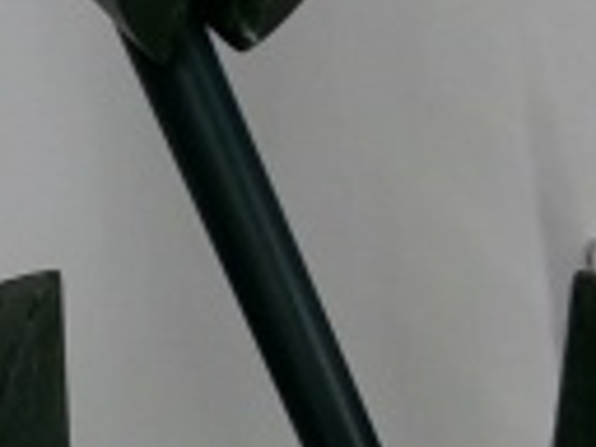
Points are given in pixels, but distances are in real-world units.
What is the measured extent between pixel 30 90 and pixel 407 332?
0.114 m

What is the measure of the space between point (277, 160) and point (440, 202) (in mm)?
55

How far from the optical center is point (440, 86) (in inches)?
11.55

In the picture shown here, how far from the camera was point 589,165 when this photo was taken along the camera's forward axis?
1.073ft

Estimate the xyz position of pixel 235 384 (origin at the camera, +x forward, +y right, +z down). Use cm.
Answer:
(22.8, -1.5, 3.7)

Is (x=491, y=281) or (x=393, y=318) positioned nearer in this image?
(x=393, y=318)

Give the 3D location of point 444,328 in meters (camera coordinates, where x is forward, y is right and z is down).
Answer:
(0.272, 0.039, 0.028)

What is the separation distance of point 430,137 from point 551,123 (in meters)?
0.054

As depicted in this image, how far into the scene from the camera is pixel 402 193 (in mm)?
274

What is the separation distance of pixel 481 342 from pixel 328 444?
0.637 ft

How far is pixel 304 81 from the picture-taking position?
0.263 meters

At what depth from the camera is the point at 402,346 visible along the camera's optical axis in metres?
0.261

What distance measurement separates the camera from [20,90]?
213 mm

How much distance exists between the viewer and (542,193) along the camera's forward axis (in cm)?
31.0

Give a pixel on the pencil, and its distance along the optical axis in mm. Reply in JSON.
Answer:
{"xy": [267, 267], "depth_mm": 94}

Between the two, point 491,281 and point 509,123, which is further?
point 509,123

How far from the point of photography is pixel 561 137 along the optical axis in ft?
1.055
